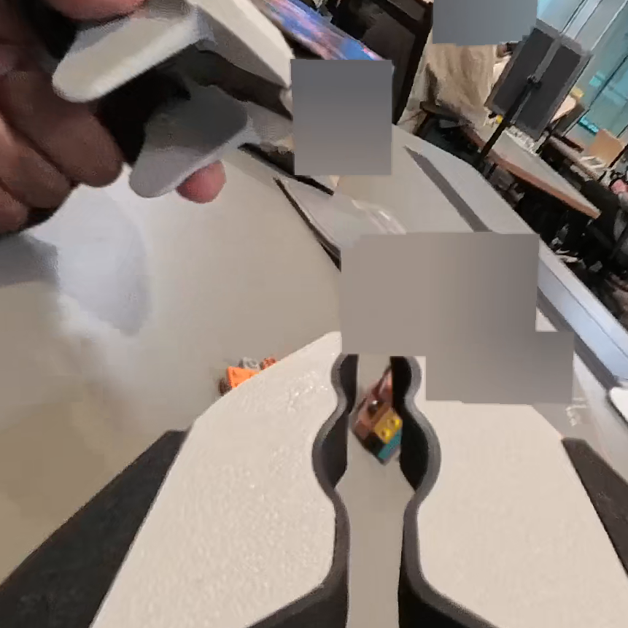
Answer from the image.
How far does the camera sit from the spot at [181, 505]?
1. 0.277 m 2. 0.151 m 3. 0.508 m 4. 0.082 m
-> 4.
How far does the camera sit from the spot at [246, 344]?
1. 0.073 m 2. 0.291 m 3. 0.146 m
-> 2.
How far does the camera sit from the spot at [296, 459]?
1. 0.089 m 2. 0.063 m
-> 1.
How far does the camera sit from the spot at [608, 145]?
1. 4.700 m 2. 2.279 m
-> 1.
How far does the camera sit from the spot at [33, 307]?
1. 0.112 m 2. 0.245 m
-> 2.
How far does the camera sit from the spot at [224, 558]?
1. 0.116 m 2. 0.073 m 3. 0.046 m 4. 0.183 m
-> 2.
